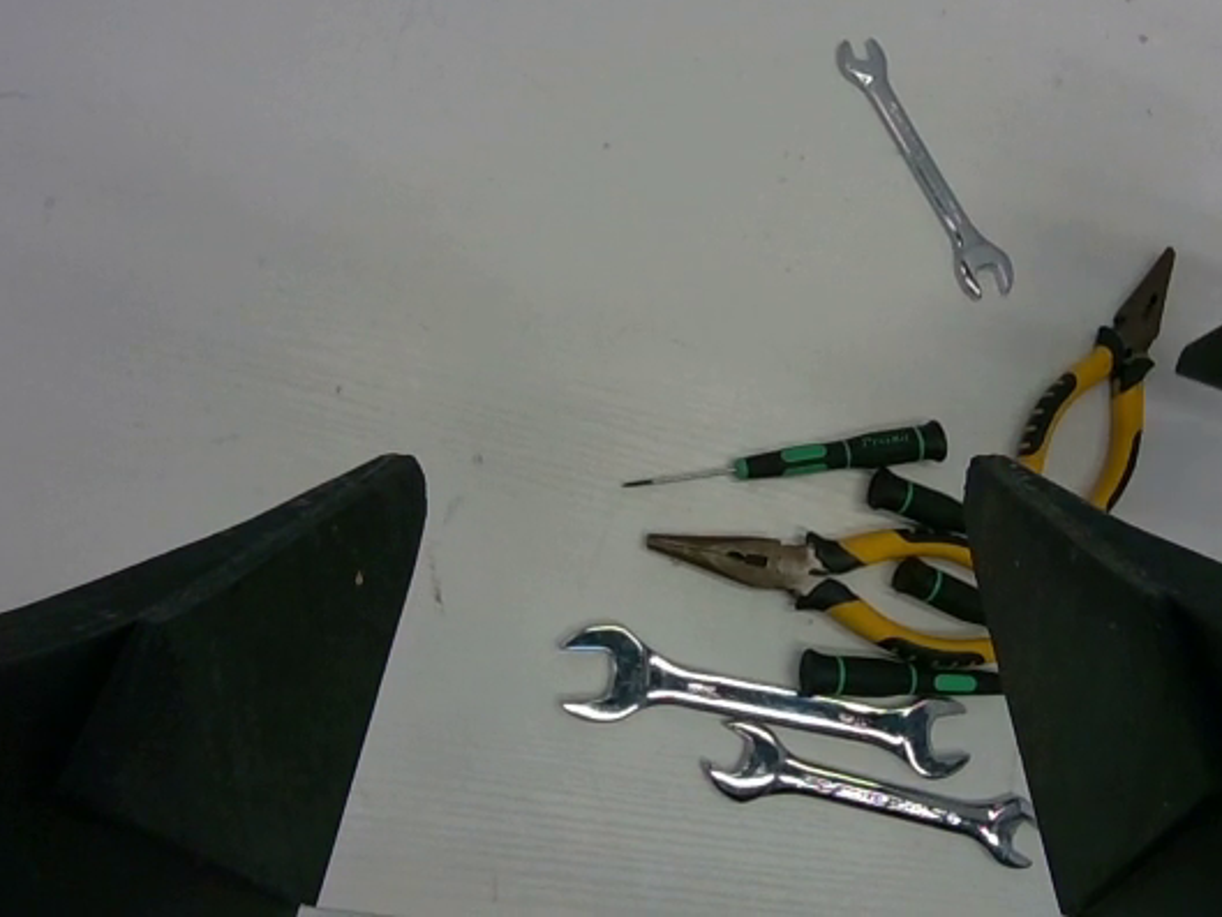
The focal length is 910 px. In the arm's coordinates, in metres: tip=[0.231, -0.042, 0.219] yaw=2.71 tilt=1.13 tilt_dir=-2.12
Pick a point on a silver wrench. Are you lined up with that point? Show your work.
Silver wrench: pixel (763, 772)
Spot straight below the gripper: (573, 541)
Gap right in the picture ≈ 0.080 m
Gap up in the picture ≈ -0.093 m
Picture right, in the arm's axes = (cos(yaw), sin(yaw)) = (cos(2.71), sin(2.71)) = (-0.908, 0.418)
Picture up, in the arm's axes = (-sin(yaw), cos(yaw)) = (-0.418, -0.908)
Move = gap right × picture right + gap up × picture up = 0.080 × (-0.908, 0.418) + (-0.093) × (-0.418, -0.908) = (-0.034, 0.118) m
Target = tip + move = (0.231, -0.042) + (-0.034, 0.118) = (0.197, 0.076) m
Distance to move = √((-0.034)² + 0.118²) = 0.123 m
Lined up (within 0.02 m)? 0.123 ≥ 0.02, so no
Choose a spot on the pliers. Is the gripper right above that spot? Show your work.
Pliers: pixel (770, 564)
Spot straight below the gripper: (573, 541)
Gap right in the picture ≈ 0.082 m
Gap up in the picture ≈ -0.010 m
Picture right, in the arm's axes = (cos(yaw), sin(yaw)) = (cos(2.71), sin(2.71)) = (-0.908, 0.418)
Picture up, in the arm's axes = (-sin(yaw), cos(yaw)) = (-0.418, -0.908)
Move = gap right × picture right + gap up × picture up = 0.082 × (-0.908, 0.418) + (-0.010) × (-0.418, -0.908) = (-0.070, 0.043) m
Target = tip + move = (0.231, -0.042) + (-0.070, 0.043) = (0.161, 0.001) m
Distance to move = √((-0.070)² + 0.043²) = 0.082 m
Lined up (within 0.02 m)? 0.082 ≥ 0.02, so no
